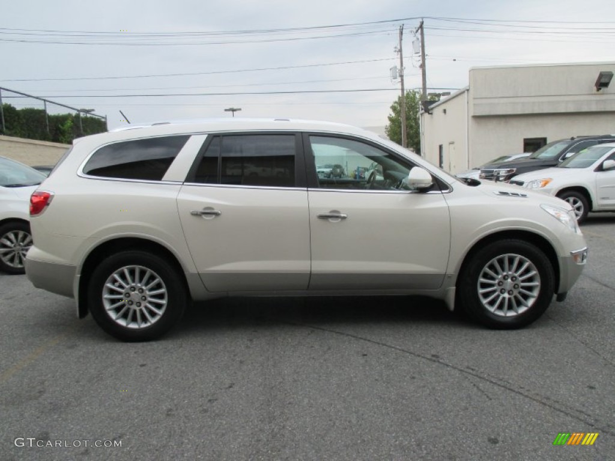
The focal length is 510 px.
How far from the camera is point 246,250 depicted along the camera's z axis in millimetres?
4355

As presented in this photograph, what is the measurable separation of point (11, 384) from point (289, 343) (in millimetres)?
2087

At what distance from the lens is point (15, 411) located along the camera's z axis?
327 centimetres

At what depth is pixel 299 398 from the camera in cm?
337

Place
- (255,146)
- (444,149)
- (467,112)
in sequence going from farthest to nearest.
1. (444,149)
2. (467,112)
3. (255,146)

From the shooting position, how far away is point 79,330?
4.82 meters

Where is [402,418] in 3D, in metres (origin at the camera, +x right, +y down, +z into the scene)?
(0.57, 1.13, 3.09)

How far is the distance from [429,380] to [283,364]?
1.09 m

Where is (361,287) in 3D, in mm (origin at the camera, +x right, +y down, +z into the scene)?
(470, 501, 4480)

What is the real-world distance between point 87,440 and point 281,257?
6.69 feet

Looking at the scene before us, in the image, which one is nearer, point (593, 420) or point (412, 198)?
point (593, 420)

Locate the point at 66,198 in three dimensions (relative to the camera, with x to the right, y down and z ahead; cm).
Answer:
(-203, -27, 431)

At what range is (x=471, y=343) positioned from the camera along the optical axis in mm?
4250

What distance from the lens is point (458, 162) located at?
28312 millimetres

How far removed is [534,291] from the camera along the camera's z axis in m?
4.47

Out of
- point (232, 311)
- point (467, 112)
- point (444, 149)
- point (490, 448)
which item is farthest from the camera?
point (444, 149)

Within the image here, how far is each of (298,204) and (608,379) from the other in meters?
2.62

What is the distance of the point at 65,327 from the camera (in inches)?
194

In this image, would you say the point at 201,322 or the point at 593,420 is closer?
the point at 593,420

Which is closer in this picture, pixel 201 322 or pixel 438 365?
pixel 438 365

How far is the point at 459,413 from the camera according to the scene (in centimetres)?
312

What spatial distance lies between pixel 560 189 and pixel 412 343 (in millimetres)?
7507

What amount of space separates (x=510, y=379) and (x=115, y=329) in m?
3.16
